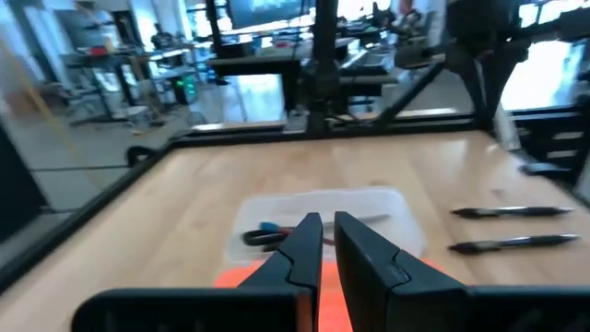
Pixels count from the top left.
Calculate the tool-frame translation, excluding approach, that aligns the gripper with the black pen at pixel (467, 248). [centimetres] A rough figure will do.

Right 19 centimetres / down 15 centimetres

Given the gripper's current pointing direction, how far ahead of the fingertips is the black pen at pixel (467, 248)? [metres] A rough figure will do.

~0.19 metres

